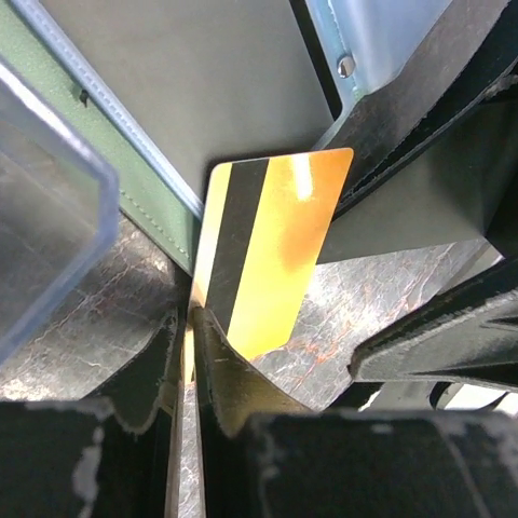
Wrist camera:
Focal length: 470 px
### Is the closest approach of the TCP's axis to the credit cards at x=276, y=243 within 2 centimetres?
Nope

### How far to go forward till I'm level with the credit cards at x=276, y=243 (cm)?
1.8 centimetres

